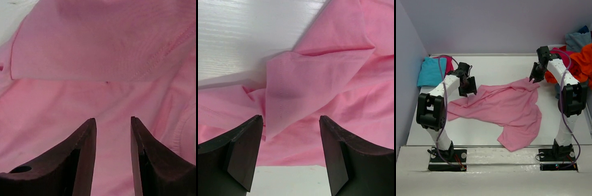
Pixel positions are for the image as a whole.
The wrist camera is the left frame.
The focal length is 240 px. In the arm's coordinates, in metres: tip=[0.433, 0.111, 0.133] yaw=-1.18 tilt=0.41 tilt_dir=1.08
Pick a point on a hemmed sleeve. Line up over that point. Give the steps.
Hemmed sleeve: pixel (108, 23)
Where the gripper would land: (135, 76)
Offset right in the image: about -0.022 m
Offset up in the image: about 0.041 m
Image right, in the arm's axes = (cos(yaw), sin(yaw)) = (cos(-1.18), sin(-1.18)) = (0.381, -0.925)
Image up, in the arm's axes = (-sin(yaw), cos(yaw)) = (0.925, 0.381)
Move = offset right * image right + offset up * image up = -0.022 * (0.381, -0.925) + 0.041 * (0.925, 0.381) = (0.030, 0.036) m
Goal = tip + move = (0.433, 0.111) + (0.030, 0.036) = (0.463, 0.147) m
Distance to move = sqrt(0.030^2 + 0.036^2) = 0.047 m
Already lined up (within 0.02 m)? 0.047 >= 0.02, so no
